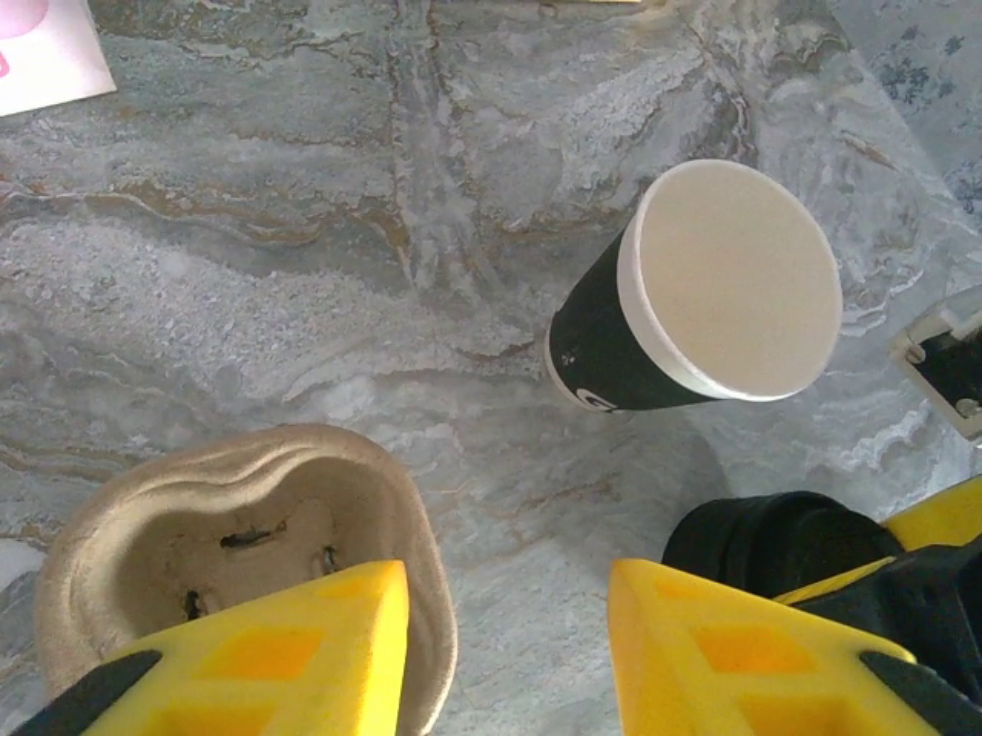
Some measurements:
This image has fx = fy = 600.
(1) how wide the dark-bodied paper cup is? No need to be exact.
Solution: roughly 4 inches
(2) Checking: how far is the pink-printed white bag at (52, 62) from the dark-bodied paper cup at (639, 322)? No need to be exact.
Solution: roughly 10 inches
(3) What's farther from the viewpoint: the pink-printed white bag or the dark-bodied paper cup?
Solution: the pink-printed white bag
